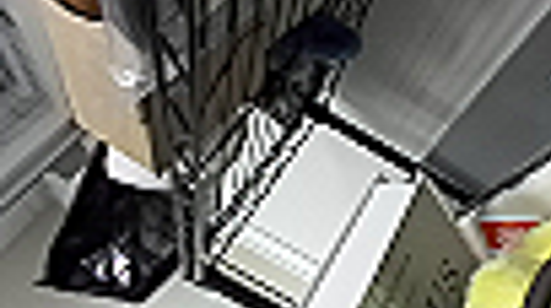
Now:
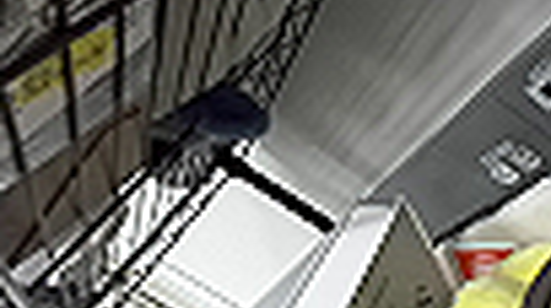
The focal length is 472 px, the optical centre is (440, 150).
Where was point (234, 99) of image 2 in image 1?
[331, 25]
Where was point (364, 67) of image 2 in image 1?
[436, 2]
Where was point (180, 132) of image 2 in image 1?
[283, 62]
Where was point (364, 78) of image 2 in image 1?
[436, 13]
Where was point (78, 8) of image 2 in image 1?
out of view
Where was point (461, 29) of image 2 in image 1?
out of view
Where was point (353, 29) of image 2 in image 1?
out of view
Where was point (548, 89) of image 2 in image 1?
out of view
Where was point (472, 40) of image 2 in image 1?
out of view
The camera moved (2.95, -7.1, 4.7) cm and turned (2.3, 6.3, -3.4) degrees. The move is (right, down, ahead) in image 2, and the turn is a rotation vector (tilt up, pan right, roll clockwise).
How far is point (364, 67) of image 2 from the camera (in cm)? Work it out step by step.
In image 1: (436, 2)
Lens distortion: small
Without the rotation = (436, 2) rotated by (-2.3, -6.3, 3.4) degrees = (392, 20)
Parallax in y = 20 - 67 = -47 px
Pixels from centre = 20 - 150 = -130 px
Depth = (focal length · move down - pixels from centre · move ahead) / parallax = (472 · (-7.1) - (-130) · 4.7) / (-47) = (-3351.2 - (-611)) / (-47) = -2740.2 / (-47) = 58.3 cm
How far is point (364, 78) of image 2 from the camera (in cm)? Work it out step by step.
In image 1: (436, 13)
Lens distortion: small
Without the rotation = (436, 13) rotated by (-2.3, -6.3, 3.4) degrees = (392, 31)
Parallax in y = 31 - 78 = -47 px
Pixels from centre = 31 - 150 = -119 px
Depth = (focal length · move down - pixels from centre · move ahead) / parallax = (472 · (-7.1) - (-119) · 4.7) / (-47) = (-3351.2 - (-559.3)) / (-47) = -2791.9 / (-47) = 59.4 cm
